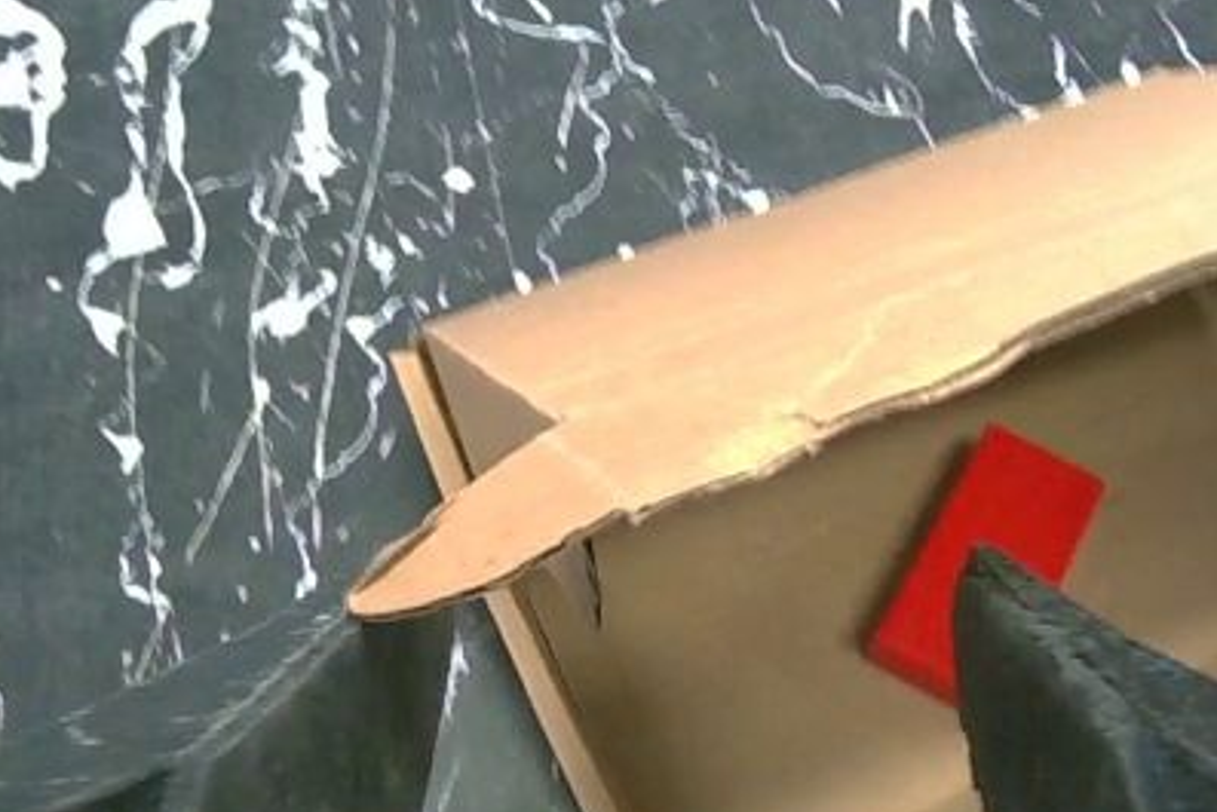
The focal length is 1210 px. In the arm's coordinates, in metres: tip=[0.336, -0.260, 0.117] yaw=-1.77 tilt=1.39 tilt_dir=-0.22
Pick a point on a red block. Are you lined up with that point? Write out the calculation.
Red block: at (1022, 504)
Where the gripper would land, going straight down: (661, 774)
Gap right in the image ~ 0.075 m
Gap up in the image ~ 0.055 m
Image right, in the arm's axes = (cos(yaw), sin(yaw)) = (cos(-1.77), sin(-1.77)) = (-0.198, -0.980)
Image up, in the arm's axes = (-sin(yaw), cos(yaw)) = (0.980, -0.198)
Move = gap right * image right + gap up * image up = 0.075 * (-0.198, -0.980) + 0.055 * (0.980, -0.198) = (0.039, -0.084) m
Goal = tip + move = (0.336, -0.260) + (0.039, -0.084) = (0.375, -0.344) m
Distance to move = sqrt(0.039**2 + (-0.084)**2) = 0.093 m
Lined up (within 0.02 m)? 0.093 >= 0.02, so no
